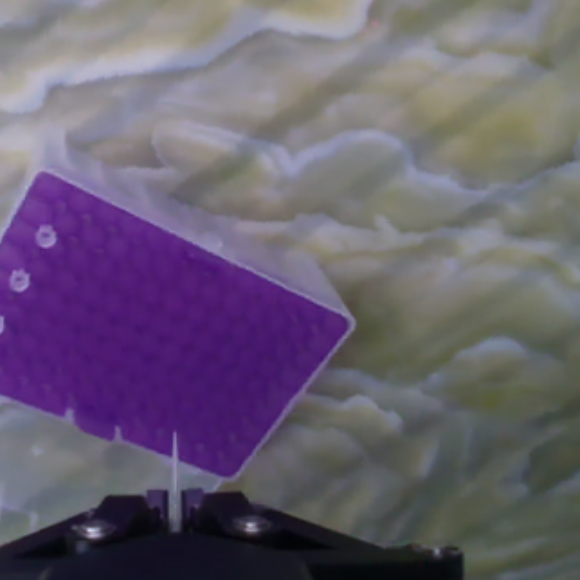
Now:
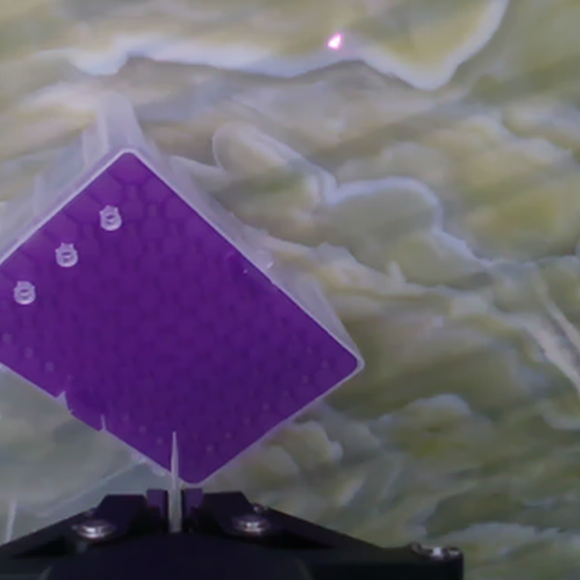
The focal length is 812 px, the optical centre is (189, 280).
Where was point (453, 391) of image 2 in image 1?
[498, 333]
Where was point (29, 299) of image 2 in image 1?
[0, 329]
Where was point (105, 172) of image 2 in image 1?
[27, 195]
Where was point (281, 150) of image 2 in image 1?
[222, 135]
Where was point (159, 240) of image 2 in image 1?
[102, 246]
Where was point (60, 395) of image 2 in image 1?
[66, 414]
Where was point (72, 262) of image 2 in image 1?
[26, 285]
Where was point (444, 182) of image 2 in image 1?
[401, 124]
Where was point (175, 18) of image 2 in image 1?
[76, 42]
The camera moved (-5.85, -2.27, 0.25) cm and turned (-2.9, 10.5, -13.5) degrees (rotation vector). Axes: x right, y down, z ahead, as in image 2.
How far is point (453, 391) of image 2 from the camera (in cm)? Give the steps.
Match in image 1: (498, 333)
Lens distortion: small
Corrected for the turn = (498, 333) rotated by (2.9, -10.5, 13.5) degrees = (323, 341)
Parallax in x = 323 - 453 = -130 px
Pixels from centre = 323 - 189 = 134 px
Depth = (focal length * move right - pixels from centre * move ahead) / parallax = (812 * (-5.85) - 134 * 0.25) / (-130) = (-4750.2 - 33.5) / (-130) = -4783.7 / (-130) = 36.8 cm
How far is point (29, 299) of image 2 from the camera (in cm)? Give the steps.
Match in image 1: (0, 329)
Lens distortion: small
Corrected for the turn = (0, 329) rotated by (2.9, -10.5, 13.5) degrees = (-166, 223)
Parallax in x = -166 - 29 = -195 px
Pixels from centre = -166 - 189 = -355 px
Depth = (focal length * move right - pixels from centre * move ahead) / parallax = (812 * (-5.85) - (-355) * 0.25) / (-195) = (-4750.2 - (-88.75)) / (-195) = -4661.45 / (-195) = 23.9 cm
